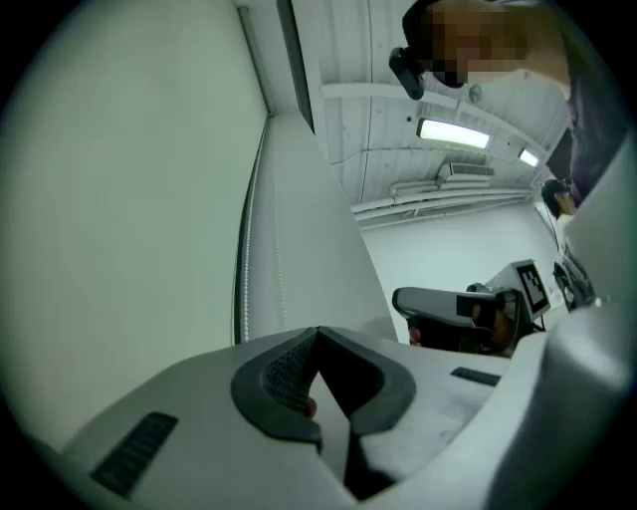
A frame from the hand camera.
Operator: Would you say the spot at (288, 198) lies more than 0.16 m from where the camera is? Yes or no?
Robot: Yes
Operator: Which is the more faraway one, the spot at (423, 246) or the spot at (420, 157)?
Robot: The spot at (423, 246)
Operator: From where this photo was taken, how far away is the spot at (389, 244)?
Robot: Approx. 2.15 m
